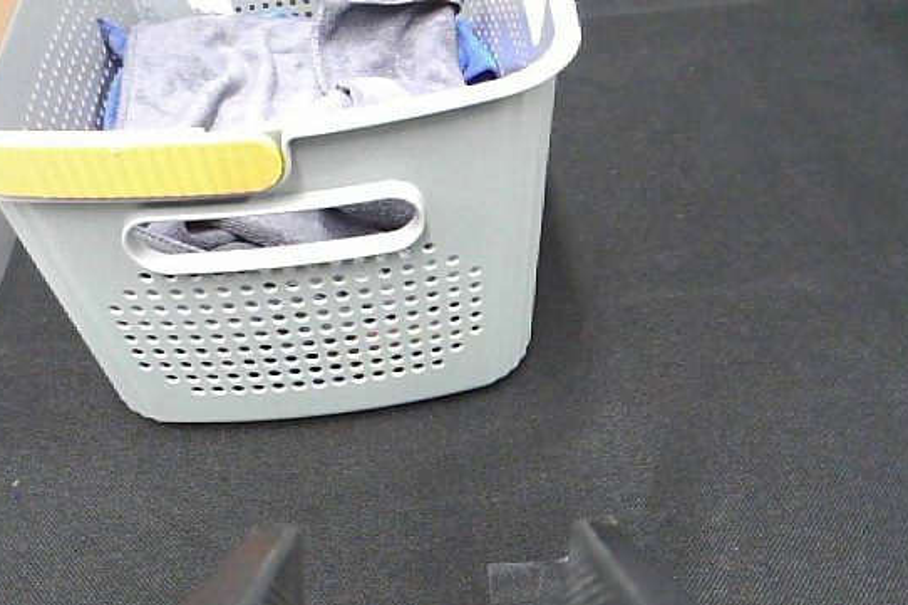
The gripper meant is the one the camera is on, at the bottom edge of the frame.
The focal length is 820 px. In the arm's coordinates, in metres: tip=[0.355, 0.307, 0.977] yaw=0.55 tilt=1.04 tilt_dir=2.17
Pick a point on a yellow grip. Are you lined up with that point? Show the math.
Yellow grip: at (116, 165)
Spot straight below the gripper: below the image
Gap right in the image ≈ -0.117 m
Gap up in the image ≈ 0.194 m
Image right, in the arm's axes = (cos(yaw), sin(yaw)) = (cos(0.55), sin(0.55)) = (0.853, 0.523)
Image up, in the arm's axes = (-sin(yaw), cos(yaw)) = (-0.523, 0.853)
Move = gap right × image right + gap up × image up = -0.117 × (0.853, 0.523) + 0.194 × (-0.523, 0.853) = (-0.201, 0.104) m
Goal = tip + move = (0.355, 0.307) + (-0.201, 0.104) = (0.154, 0.411) m
Length of the move = √((-0.201)² + 0.104²) = 0.226 m
Lined up (within 0.02 m)? 0.226 ≥ 0.02, so no
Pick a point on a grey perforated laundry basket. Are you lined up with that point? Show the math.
Grey perforated laundry basket: at (317, 320)
Spot straight below the gripper: below the image
Gap right in the image ≈ -0.061 m
Gap up in the image ≈ 0.204 m
Image right, in the arm's axes = (cos(yaw), sin(yaw)) = (cos(0.55), sin(0.55)) = (0.853, 0.523)
Image up, in the arm's axes = (-sin(yaw), cos(yaw)) = (-0.523, 0.853)
Move = gap right × image right + gap up × image up = -0.061 × (0.853, 0.523) + 0.204 × (-0.523, 0.853) = (-0.159, 0.142) m
Goal = tip + move = (0.355, 0.307) + (-0.159, 0.142) = (0.196, 0.449) m
Length of the move = √((-0.159)² + 0.142²) = 0.213 m
Lined up (within 0.02 m)? 0.213 ≥ 0.02, so no
